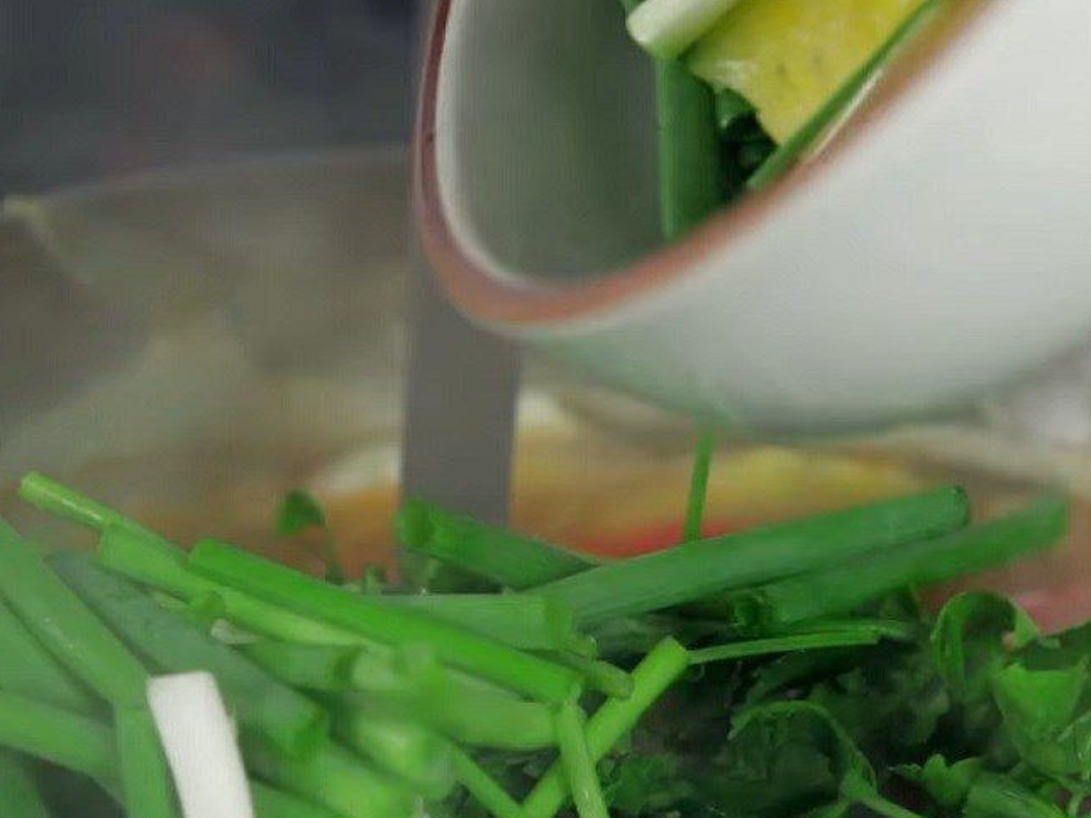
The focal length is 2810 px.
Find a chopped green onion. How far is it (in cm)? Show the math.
Location: (754, 556)
Opposite edges: (548, 596), (968, 505)
Apparent size = √((968 - 548)² + (596 - 505)²) = 430 px
True size ≈ 5.4 cm
Depth = focal length × true size / apparent size = 2810 × 5.4 / 430 = 35.3 cm
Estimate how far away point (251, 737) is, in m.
0.317
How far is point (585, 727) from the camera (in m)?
0.330
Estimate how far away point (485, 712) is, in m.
0.317
